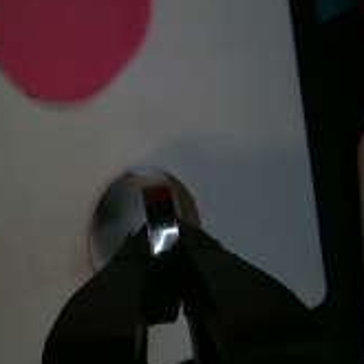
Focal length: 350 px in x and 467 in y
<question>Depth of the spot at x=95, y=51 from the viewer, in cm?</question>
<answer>19.0 centimetres</answer>
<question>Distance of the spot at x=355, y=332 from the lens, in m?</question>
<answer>0.262 metres</answer>
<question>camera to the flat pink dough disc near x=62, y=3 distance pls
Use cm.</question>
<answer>18.4 centimetres</answer>
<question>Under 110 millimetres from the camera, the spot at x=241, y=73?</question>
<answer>no</answer>
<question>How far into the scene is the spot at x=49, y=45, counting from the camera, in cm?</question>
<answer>18.3 centimetres</answer>
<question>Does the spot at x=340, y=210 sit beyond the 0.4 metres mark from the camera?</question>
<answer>no</answer>
